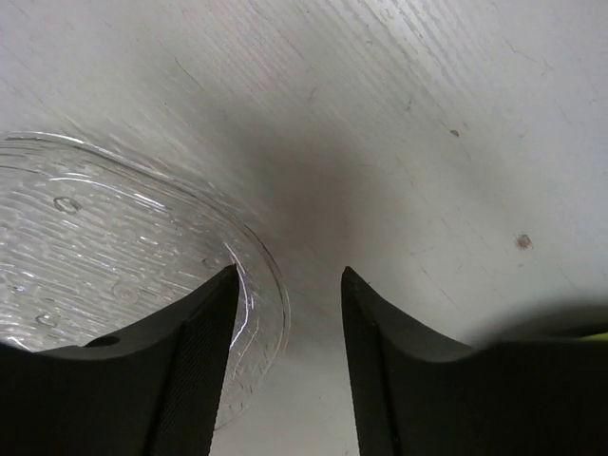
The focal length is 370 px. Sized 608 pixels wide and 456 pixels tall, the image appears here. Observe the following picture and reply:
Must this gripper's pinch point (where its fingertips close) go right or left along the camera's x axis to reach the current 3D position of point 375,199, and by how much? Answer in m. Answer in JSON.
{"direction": "right", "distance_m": 0.034}

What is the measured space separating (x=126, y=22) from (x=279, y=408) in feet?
0.62

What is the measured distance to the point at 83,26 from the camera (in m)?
0.12

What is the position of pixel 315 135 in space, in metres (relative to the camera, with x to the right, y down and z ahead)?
(0.004, -0.036, 0.136)

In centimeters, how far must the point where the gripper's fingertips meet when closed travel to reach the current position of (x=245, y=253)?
2.2

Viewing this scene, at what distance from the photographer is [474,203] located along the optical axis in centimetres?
14.5

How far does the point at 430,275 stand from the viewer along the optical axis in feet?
0.52

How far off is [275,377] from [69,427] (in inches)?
5.91

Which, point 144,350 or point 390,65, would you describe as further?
point 390,65

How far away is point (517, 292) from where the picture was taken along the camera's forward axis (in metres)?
0.16

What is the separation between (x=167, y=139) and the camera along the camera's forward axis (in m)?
0.14

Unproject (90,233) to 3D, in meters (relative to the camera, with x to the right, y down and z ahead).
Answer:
(-0.091, 0.000, 0.157)

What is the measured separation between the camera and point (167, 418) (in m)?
0.07

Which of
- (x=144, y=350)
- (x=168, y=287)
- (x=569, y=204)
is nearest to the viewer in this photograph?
(x=144, y=350)

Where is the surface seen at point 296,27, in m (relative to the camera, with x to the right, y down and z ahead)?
(-0.002, -0.067, 0.121)

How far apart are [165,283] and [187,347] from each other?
0.09 metres

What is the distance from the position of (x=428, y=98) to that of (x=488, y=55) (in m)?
0.02

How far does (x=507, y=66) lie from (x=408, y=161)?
1.73 inches

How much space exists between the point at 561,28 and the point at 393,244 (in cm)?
9.1

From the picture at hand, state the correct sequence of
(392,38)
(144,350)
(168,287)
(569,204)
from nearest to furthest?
(144,350), (392,38), (569,204), (168,287)

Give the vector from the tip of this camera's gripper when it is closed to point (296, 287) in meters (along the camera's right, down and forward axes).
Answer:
(0.003, 0.007, 0.016)

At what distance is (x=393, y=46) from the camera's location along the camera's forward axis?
0.400 feet

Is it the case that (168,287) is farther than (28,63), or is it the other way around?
(168,287)

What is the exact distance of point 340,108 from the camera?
131mm

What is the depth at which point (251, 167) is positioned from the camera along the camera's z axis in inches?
5.59

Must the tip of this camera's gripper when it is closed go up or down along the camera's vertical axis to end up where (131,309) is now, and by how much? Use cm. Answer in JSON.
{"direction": "down", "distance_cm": 1.9}

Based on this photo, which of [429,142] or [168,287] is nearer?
[429,142]
